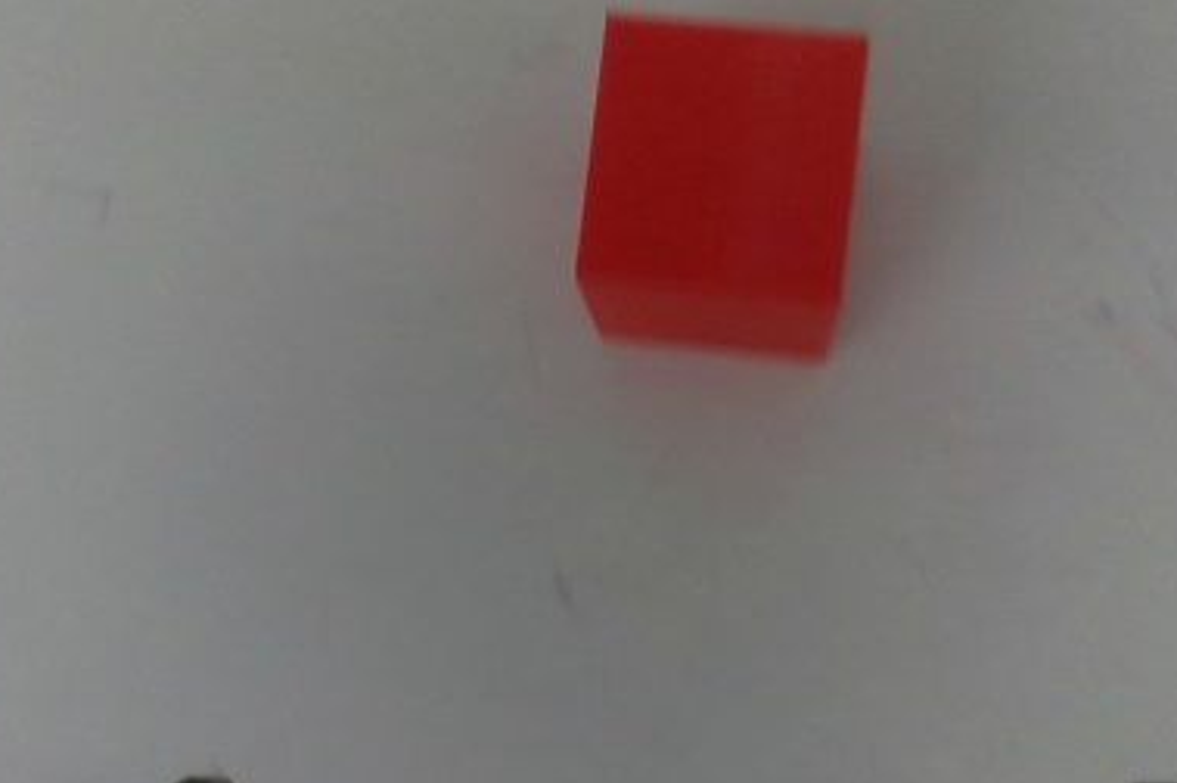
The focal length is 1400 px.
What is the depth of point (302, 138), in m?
0.32
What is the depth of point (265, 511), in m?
0.31
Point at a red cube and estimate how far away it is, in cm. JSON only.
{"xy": [731, 100], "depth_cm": 25.3}
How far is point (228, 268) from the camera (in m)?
0.32
